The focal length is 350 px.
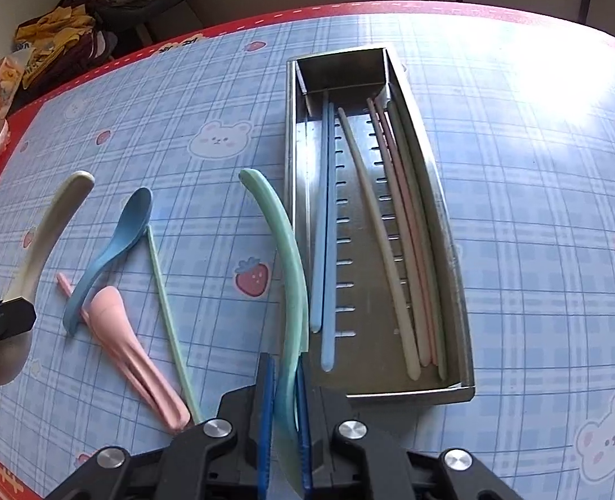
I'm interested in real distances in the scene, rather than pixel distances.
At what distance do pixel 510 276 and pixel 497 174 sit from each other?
0.083 m

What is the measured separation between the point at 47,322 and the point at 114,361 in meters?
0.110

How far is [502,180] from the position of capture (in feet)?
0.761

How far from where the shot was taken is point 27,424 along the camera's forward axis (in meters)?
0.219

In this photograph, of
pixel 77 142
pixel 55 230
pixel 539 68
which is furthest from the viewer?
pixel 77 142

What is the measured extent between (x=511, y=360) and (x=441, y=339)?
5.1cm

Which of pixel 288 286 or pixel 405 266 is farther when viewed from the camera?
pixel 405 266

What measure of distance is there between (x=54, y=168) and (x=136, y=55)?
249 millimetres

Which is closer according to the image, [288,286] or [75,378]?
[288,286]

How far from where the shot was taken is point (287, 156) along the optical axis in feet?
0.748

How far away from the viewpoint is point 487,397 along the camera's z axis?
17.2cm

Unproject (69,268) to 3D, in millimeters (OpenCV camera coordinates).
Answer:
(-237, 15, 287)

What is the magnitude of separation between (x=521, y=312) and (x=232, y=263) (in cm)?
20.3

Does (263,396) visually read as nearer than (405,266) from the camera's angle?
Yes

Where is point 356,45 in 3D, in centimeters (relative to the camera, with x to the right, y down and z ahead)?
(5.9, -23.3, 34.3)

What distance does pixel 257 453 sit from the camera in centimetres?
7.0

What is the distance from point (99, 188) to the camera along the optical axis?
328mm

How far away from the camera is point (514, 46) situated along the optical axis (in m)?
0.303

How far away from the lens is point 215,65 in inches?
15.11

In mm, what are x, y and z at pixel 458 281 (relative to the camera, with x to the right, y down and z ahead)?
(79, 15, 167)

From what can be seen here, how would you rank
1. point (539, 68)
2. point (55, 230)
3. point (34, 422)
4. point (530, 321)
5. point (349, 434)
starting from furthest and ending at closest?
point (539, 68) > point (34, 422) > point (530, 321) > point (55, 230) > point (349, 434)

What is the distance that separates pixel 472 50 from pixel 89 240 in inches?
17.84

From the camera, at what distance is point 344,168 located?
264mm
